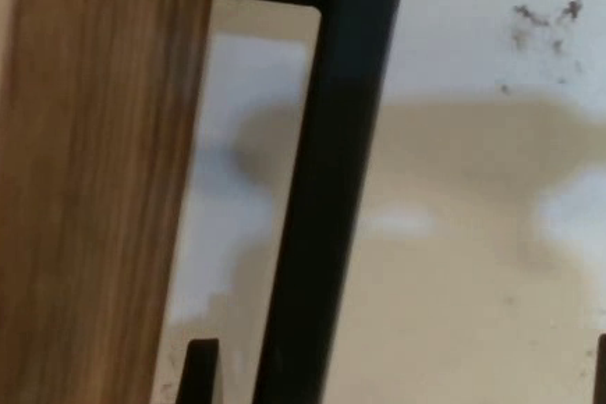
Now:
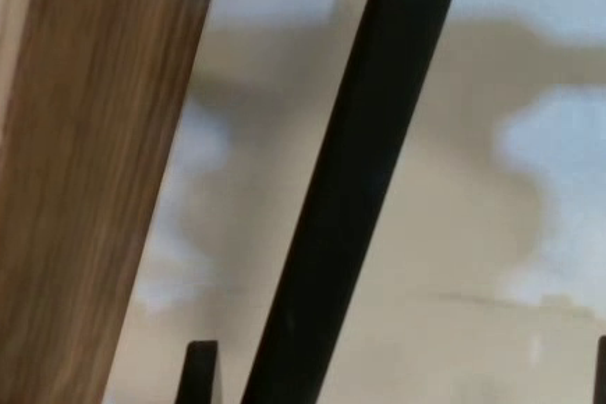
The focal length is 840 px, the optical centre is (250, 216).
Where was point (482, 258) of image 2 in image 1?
out of view
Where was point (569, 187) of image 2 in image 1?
out of view
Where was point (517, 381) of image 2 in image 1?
out of view
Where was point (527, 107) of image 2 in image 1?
out of view
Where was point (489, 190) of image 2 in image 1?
out of view
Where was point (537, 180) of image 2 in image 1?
out of view
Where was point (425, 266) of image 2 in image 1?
out of view
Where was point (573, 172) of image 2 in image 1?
out of view
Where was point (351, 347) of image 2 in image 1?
out of view
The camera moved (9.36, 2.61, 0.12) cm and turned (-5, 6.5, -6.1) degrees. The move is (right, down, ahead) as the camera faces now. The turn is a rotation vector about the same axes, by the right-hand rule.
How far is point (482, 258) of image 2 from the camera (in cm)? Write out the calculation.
Same point in image 1: out of view, so can't triangulate
Depth by eye ≈ 22.9 cm
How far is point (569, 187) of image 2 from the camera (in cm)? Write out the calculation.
Same point in image 1: out of view, so can't triangulate
Depth by eye ≈ 22.3 cm
